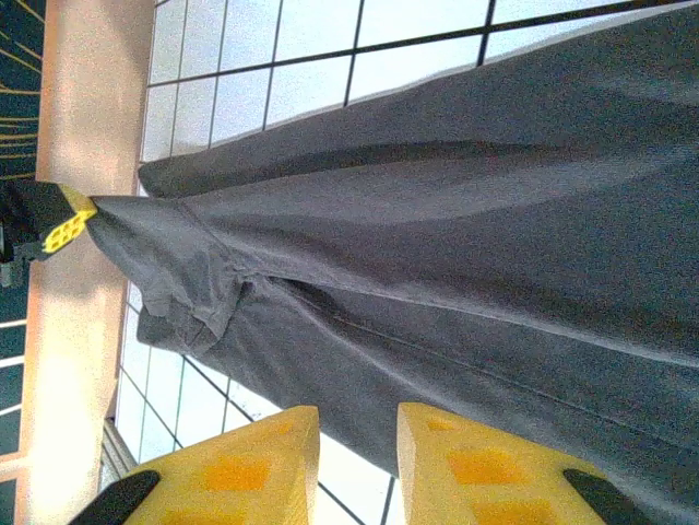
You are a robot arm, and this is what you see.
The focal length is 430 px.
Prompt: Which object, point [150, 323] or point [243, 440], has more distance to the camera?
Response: Point [150, 323]

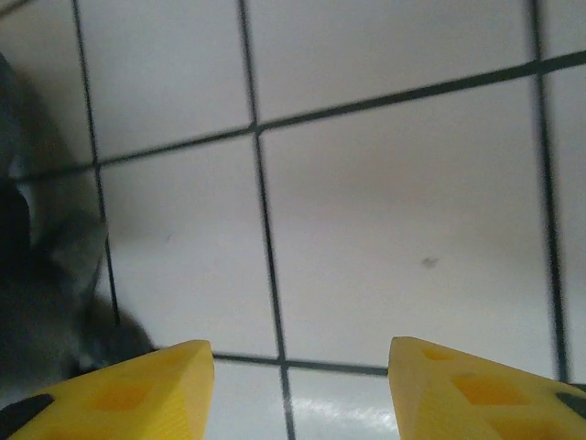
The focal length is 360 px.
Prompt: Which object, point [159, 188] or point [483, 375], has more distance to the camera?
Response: Point [159, 188]

